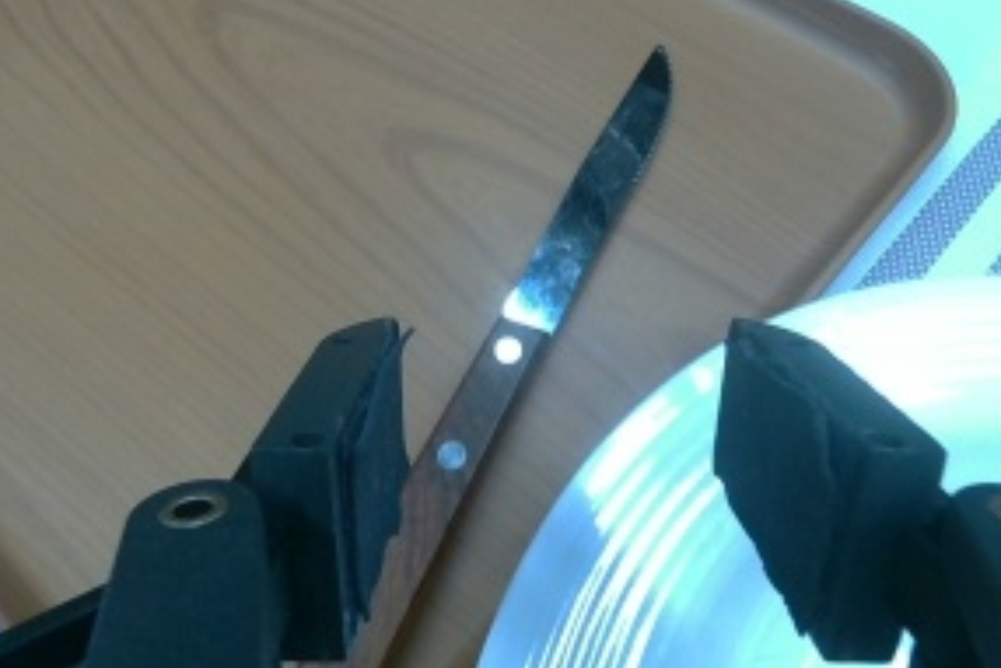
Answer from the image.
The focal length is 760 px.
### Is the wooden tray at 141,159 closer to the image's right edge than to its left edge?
no

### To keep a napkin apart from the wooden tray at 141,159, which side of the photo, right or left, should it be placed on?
right

